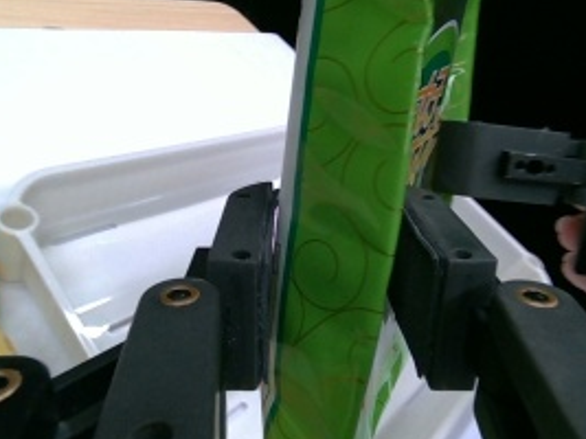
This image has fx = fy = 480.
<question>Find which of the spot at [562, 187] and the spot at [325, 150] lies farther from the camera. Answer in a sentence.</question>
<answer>In terms of distance to the camera, between the spot at [562, 187] and the spot at [325, 150] the larger belongs to the spot at [562, 187].</answer>
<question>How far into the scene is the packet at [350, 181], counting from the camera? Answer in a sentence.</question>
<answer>The camera sees the packet at [350, 181] at a depth of 7.9 centimetres.</answer>
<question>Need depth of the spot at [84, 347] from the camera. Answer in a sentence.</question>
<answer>The depth of the spot at [84, 347] is 17.5 centimetres.</answer>
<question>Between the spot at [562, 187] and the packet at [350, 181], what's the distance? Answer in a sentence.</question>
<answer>As the crow flies, the spot at [562, 187] to the packet at [350, 181] is 10.8 centimetres.</answer>
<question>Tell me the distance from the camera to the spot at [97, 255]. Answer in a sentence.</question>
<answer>Seen from the camera, the spot at [97, 255] lies at a depth of 24.6 centimetres.</answer>
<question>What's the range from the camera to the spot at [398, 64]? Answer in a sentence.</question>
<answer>From the lens, the spot at [398, 64] is about 7.3 centimetres away.</answer>
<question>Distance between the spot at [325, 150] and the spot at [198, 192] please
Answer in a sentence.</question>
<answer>As the crow flies, the spot at [325, 150] to the spot at [198, 192] is 23.7 centimetres.</answer>
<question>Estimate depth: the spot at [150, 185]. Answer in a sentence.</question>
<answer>The spot at [150, 185] sits 27.5 centimetres from the camera.</answer>
